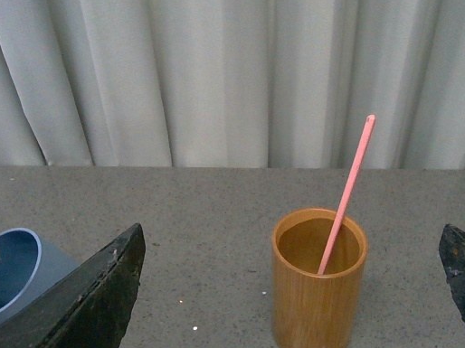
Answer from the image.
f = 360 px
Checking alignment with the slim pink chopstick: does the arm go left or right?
Right, I think.
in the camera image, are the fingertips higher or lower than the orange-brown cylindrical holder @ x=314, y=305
The fingertips are higher in the camera image.
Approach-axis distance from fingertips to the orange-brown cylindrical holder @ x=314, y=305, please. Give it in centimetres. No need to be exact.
Close to 11 centimeters.
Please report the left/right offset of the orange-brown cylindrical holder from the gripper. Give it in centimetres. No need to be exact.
4 centimeters right.
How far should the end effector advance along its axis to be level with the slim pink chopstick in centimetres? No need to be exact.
Something like 18 centimeters.
